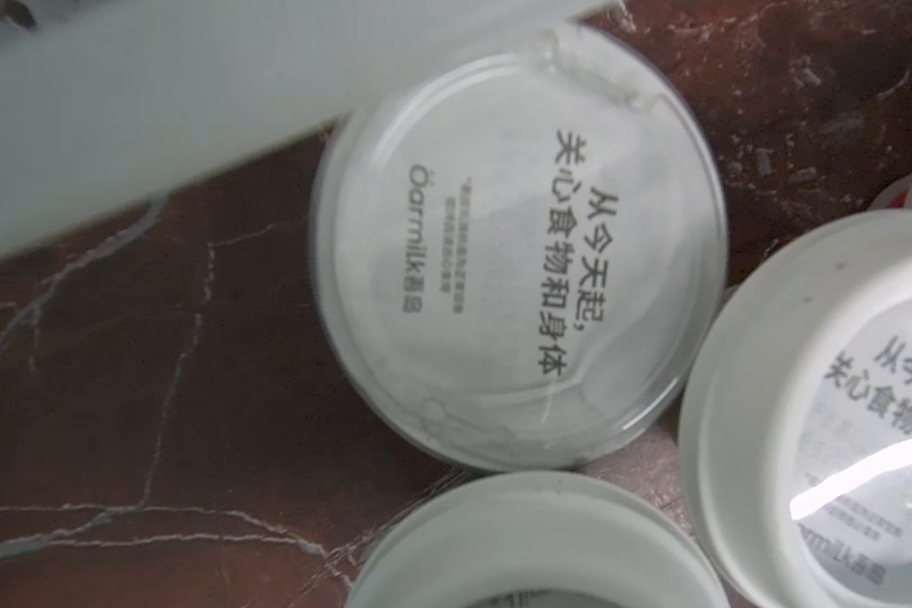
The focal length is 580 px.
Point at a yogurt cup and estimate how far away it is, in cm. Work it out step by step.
Pixel: (516, 249)
Opposite edges: (331, 342), (718, 183)
Apparent size = √((718 - 331)² + (342 - 183)²) = 418 px
Actual size ≈ 7.1 cm
Distance from the camera = focal length × actual size / apparent size = 580 × 7.1 / 418 = 9.9 cm
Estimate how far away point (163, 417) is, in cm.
15.2
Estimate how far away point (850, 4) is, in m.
0.15
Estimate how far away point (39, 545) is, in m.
0.15
